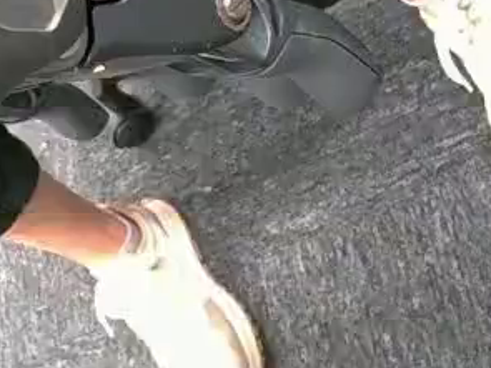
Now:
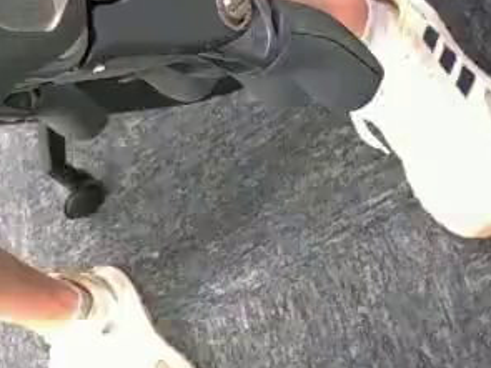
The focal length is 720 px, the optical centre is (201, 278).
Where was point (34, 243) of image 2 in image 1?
[80, 172]
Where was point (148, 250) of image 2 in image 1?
[200, 184]
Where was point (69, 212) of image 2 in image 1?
[117, 141]
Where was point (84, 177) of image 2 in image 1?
[134, 105]
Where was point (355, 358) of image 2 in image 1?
[417, 309]
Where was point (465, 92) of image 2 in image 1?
out of view
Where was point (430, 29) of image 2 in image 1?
out of view
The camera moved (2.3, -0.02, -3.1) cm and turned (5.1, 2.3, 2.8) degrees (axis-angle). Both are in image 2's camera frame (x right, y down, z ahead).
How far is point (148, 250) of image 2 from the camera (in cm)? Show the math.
Same point in image 1: (200, 184)
Lens distortion: small
Corrected for the turn = (200, 184) rotated by (-5.1, -2.3, -2.8) degrees = (168, 249)
Shift in x = 168 - 148 = 20 px
Pixels from centre = 168 - 201 = -33 px
Depth = (focal length × move right - pixels from centre × move ahead) / shift = (720 × 2.3 - (-33) × (-3.1)) / 20 = (1656 - 102.3) / 20 = 1553.7 / 20 = 77.7 cm
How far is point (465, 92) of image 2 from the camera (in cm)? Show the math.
Same point in image 1: out of view, so can't triangulate
Estimated depth ≈ 56.4 cm
